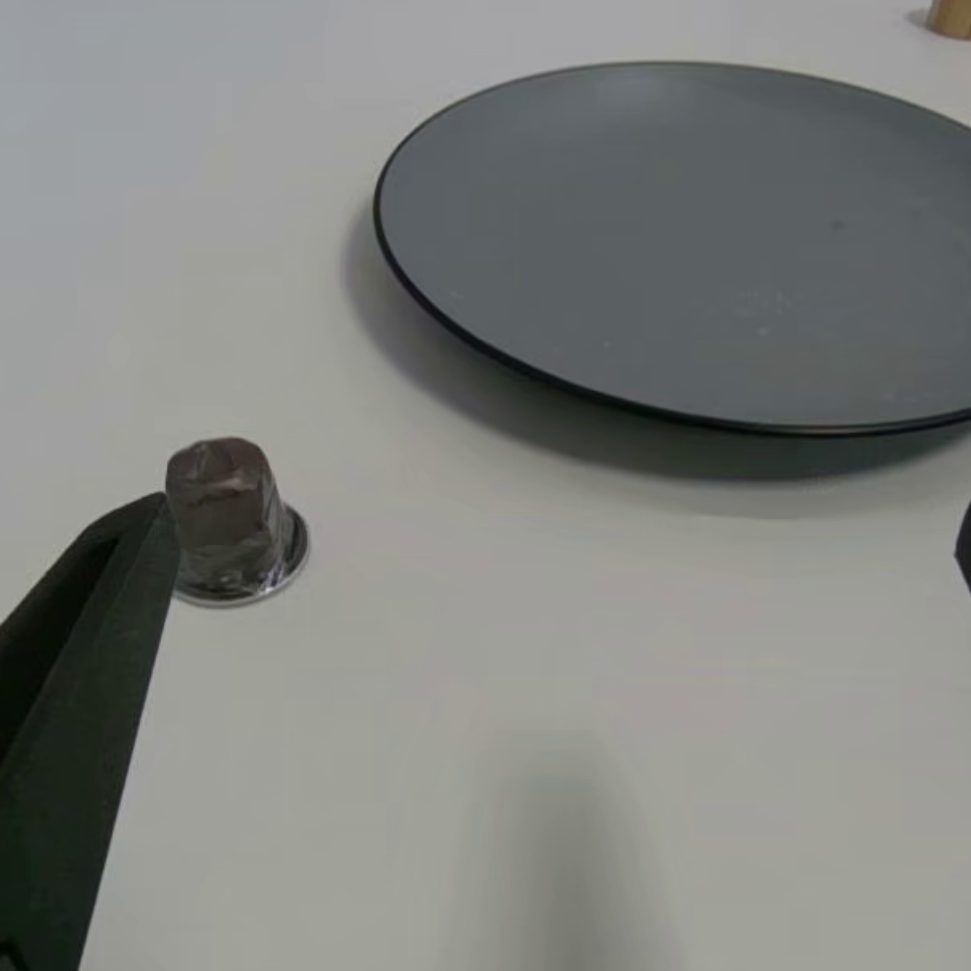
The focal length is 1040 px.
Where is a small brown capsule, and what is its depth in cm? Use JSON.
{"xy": [229, 516], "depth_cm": 22.4}
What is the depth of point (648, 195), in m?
0.359
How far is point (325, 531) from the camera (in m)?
0.253
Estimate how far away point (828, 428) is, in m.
0.249
